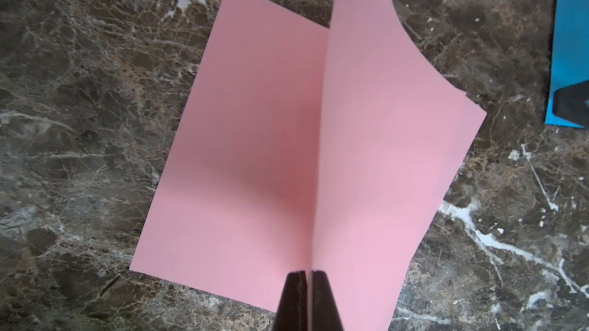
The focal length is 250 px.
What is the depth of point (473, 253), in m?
0.202
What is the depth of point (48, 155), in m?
0.158
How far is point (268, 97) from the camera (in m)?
0.178
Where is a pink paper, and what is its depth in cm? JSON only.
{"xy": [264, 208], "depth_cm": 17.8}
